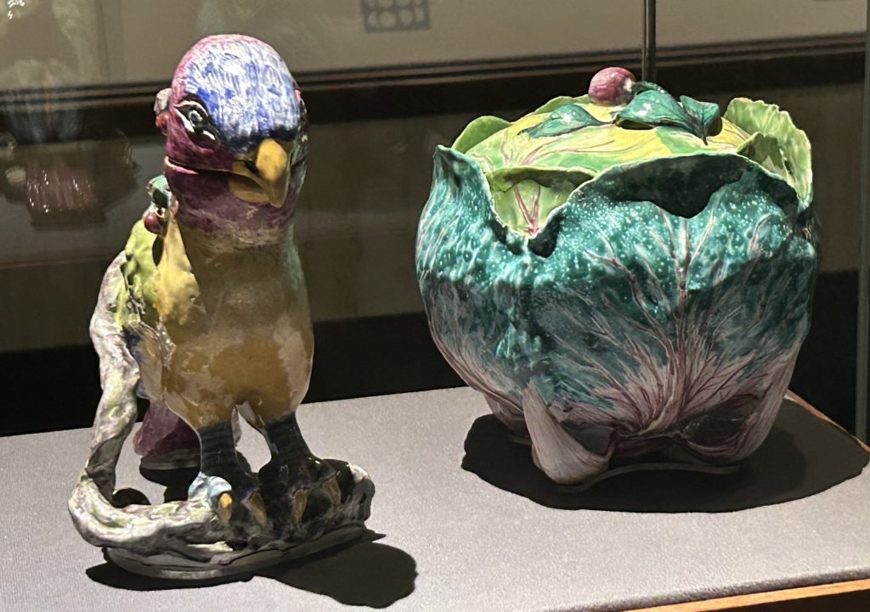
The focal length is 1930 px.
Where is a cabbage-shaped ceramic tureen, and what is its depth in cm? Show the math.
Location: (622, 271)
Edges: (417, 260), (813, 281)
Size in the image = sqrt((813 - 417)^2 + (281 - 260)^2) = 397 px
True size: about 18.6 cm
Depth = focal length * true size / size in the image = 1930 * 18.6 / 397 = 90.4 cm
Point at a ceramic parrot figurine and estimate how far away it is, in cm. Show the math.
Location: (218, 318)
Edges: (206, 562), (227, 36)
Size in the image = sqrt((227 - 206)^2 + (562 - 36)^2) = 526 px
True size: about 23.3 cm
Depth = focal length * true size / size in the image = 1930 * 23.3 / 526 = 85.5 cm
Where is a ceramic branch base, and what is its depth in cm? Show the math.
Location: (217, 538)
Edges: (88, 541), (368, 514)
Size in the image = sqrt((368 - 88)^2 + (541 - 514)^2) = 281 px
True size: about 12.6 cm
Depth = focal length * true size / size in the image = 1930 * 12.6 / 281 = 86.5 cm
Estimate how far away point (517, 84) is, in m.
1.144
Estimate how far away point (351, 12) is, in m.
1.100
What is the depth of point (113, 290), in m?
0.909
